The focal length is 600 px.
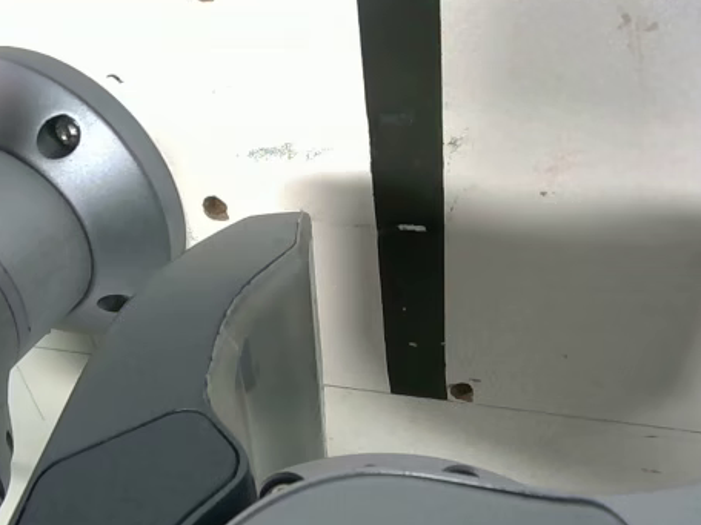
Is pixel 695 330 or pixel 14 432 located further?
pixel 14 432

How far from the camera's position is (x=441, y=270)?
184mm

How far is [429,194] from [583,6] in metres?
0.06

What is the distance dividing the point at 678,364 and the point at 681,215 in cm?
5.0

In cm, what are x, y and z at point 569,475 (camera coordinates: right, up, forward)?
(7.8, -7.6, 21.8)

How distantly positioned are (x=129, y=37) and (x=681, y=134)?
0.14 metres

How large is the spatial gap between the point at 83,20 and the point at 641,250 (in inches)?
6.57

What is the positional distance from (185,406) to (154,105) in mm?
126

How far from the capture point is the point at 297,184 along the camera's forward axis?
0.587 ft

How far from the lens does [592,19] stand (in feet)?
0.46

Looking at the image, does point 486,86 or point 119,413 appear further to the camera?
point 486,86

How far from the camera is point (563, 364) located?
0.629 feet

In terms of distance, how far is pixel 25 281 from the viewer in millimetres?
157

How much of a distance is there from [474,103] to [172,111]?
8.6cm

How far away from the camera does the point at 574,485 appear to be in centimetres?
22.1

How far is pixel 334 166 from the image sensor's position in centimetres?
17.3

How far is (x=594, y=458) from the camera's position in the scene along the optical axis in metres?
0.21

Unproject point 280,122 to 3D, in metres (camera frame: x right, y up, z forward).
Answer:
(-0.020, 0.040, 0.169)

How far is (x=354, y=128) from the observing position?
16.5cm

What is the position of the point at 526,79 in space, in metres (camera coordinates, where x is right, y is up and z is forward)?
(0.042, 0.044, 0.149)

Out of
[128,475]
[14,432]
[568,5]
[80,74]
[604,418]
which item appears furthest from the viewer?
[14,432]

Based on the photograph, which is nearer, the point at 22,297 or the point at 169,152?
the point at 22,297

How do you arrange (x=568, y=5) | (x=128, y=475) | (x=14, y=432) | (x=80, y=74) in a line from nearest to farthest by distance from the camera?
(x=128, y=475) → (x=568, y=5) → (x=80, y=74) → (x=14, y=432)
